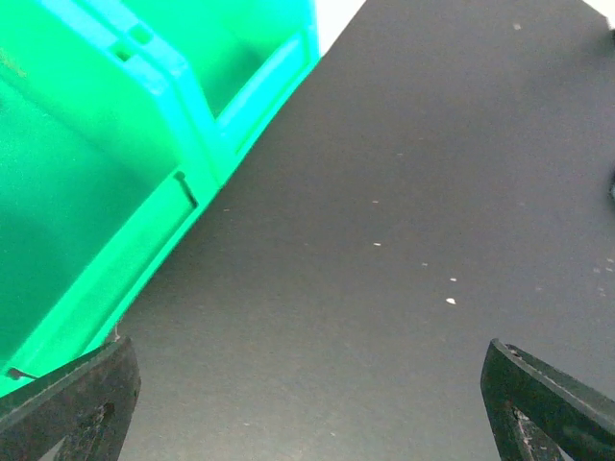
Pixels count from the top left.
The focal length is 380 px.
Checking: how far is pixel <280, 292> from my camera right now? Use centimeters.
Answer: 22.4 cm.
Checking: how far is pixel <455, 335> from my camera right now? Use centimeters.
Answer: 28.5 cm.
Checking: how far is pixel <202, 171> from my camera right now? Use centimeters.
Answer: 17.1 cm.
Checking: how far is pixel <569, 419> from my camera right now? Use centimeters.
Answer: 6.4 cm.
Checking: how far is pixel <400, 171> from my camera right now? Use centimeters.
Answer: 29.9 cm.
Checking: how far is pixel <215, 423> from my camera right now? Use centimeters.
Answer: 18.9 cm.
